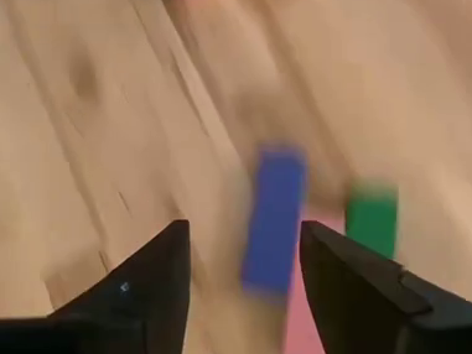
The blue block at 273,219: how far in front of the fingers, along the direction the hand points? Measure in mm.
89 mm

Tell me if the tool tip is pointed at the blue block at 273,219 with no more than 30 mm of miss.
no

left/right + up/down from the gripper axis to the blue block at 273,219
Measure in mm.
right by 18 mm / down by 42 mm

